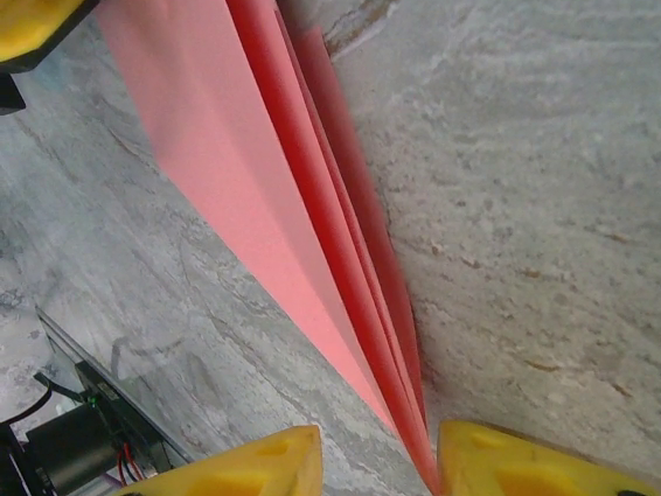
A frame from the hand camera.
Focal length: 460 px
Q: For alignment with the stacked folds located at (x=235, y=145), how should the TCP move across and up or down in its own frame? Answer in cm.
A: 3.6 centimeters left, then 5.2 centimeters up
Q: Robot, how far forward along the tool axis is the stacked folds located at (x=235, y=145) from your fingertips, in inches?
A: about 1.9 inches
